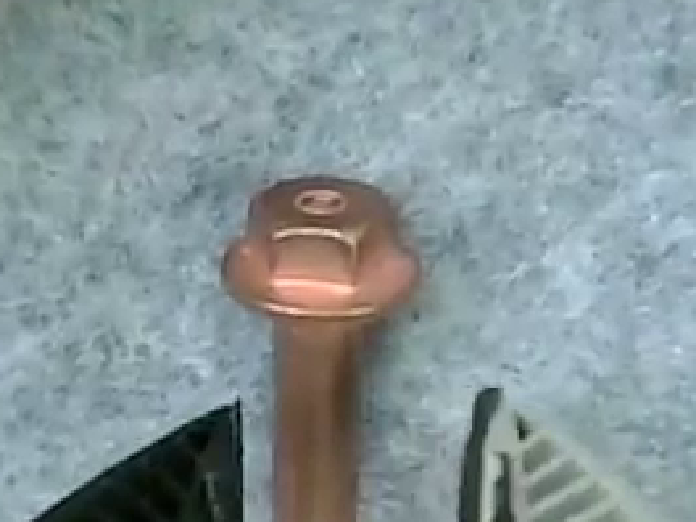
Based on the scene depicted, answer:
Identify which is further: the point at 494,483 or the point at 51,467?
the point at 51,467

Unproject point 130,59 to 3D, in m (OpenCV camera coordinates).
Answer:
(-0.021, -0.020, 0.117)

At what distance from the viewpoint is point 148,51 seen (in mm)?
116

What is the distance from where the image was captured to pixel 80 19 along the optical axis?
0.115 metres

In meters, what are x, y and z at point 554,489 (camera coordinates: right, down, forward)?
(0.019, 0.021, 0.111)

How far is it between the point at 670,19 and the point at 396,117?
2.7cm

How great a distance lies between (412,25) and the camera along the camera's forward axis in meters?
0.115

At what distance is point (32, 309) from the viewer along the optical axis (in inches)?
5.00

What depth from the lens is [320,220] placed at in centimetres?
11.4

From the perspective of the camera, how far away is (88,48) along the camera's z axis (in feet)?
0.381

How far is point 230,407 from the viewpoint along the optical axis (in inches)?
5.03

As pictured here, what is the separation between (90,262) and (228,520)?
0.100 ft

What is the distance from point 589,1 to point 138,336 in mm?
58

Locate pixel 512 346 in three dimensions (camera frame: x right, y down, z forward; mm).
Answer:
(18, 9, 129)

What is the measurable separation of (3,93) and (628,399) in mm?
73

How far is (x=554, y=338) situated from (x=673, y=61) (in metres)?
0.031

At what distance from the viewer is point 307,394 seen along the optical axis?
12.2 centimetres

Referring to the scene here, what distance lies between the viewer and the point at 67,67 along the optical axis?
0.383ft

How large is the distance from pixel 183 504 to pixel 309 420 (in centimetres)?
1.8
